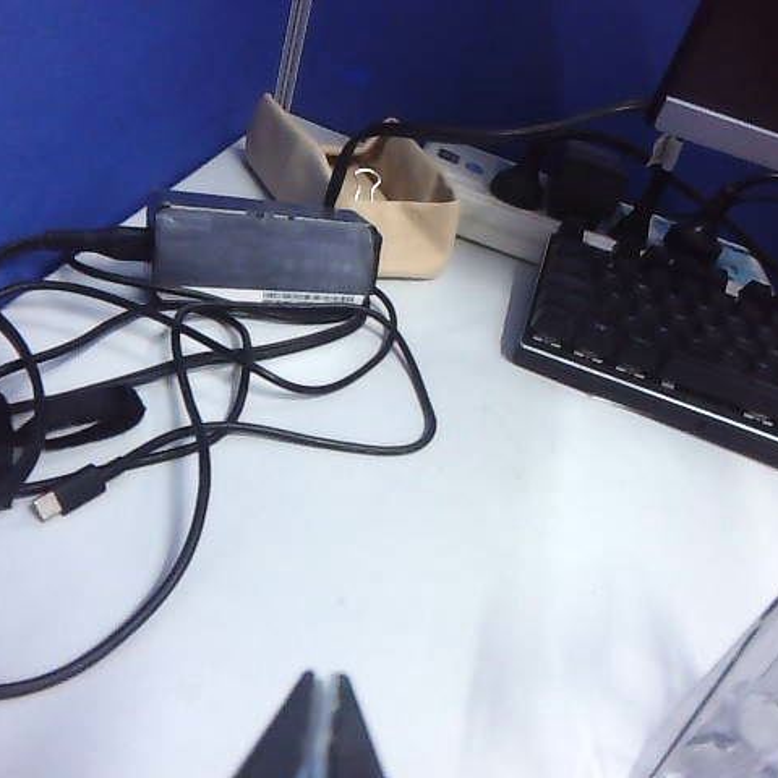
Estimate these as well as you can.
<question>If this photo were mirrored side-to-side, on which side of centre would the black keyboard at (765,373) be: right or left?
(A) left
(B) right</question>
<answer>A</answer>
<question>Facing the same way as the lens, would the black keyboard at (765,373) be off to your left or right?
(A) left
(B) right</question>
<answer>B</answer>
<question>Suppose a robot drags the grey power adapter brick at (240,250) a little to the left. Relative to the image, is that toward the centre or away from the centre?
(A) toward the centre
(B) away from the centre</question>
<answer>B</answer>
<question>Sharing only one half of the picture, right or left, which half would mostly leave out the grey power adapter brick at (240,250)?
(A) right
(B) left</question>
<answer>A</answer>
